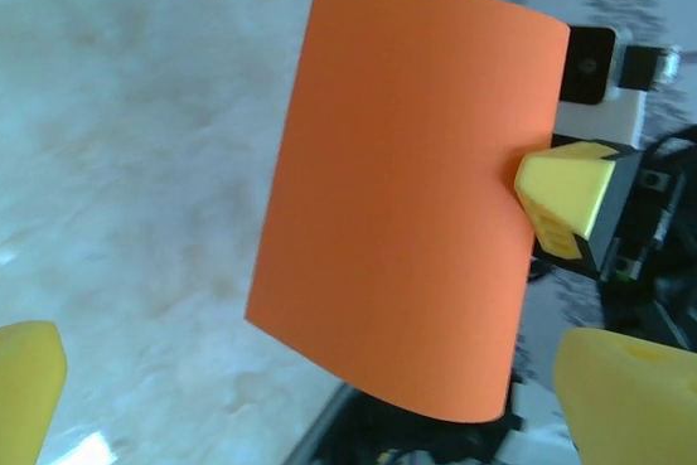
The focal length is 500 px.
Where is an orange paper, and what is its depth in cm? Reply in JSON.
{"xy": [396, 248], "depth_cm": 19.2}
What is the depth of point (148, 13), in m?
0.397
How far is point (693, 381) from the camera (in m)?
0.069
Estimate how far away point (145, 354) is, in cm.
31.9
